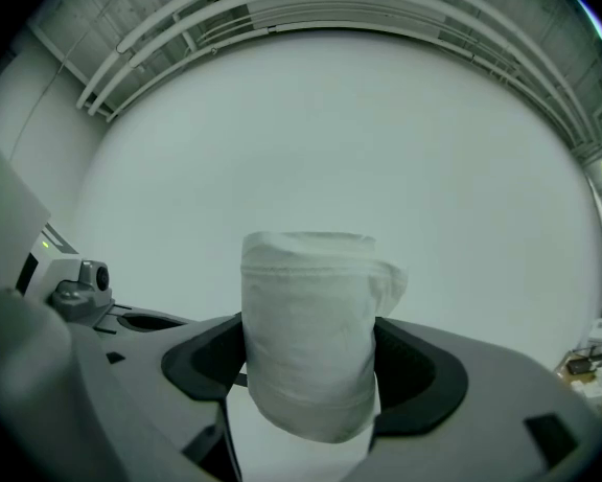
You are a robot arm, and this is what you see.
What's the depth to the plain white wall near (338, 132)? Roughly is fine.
32 cm
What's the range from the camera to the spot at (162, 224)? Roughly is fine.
34 cm
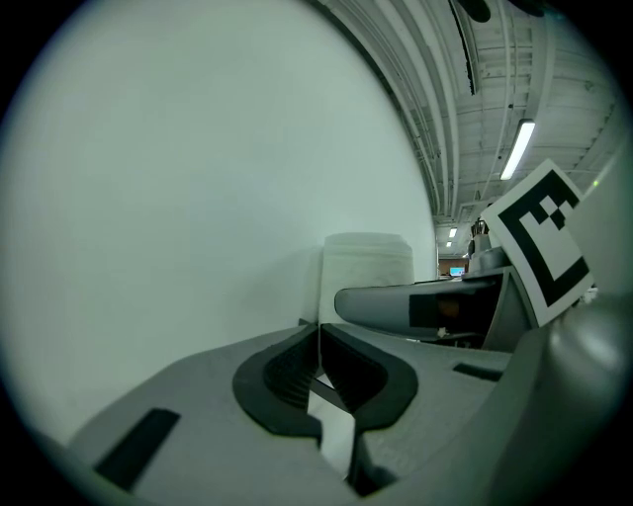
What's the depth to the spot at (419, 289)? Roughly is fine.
8 cm
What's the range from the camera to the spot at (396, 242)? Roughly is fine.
13 cm
